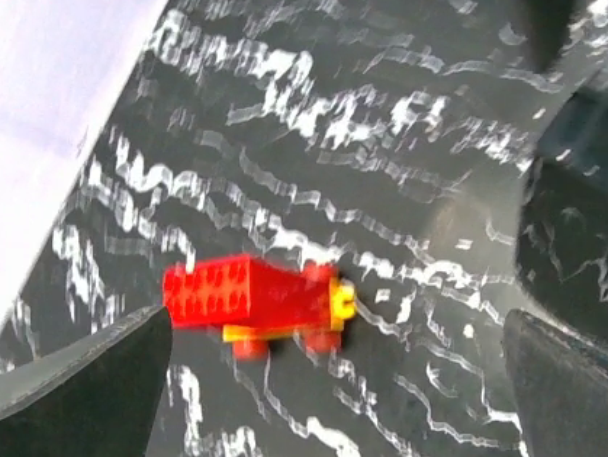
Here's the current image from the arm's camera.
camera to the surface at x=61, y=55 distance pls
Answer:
57.5 centimeters
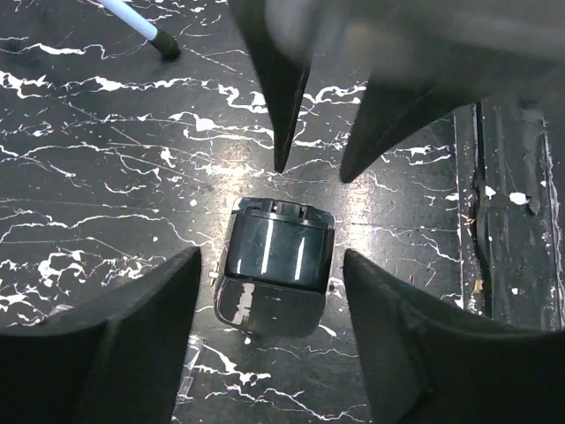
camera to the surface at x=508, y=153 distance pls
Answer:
35.0 centimeters
